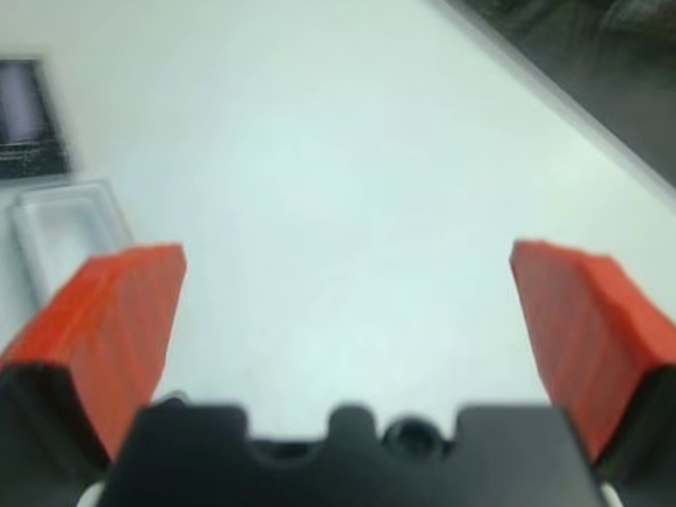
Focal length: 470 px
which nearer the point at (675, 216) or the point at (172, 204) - The point at (172, 204)
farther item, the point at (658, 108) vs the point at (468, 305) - The point at (658, 108)
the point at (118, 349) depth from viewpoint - 8.6 cm
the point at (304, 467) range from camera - 5.1 cm
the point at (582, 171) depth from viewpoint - 49.7 cm
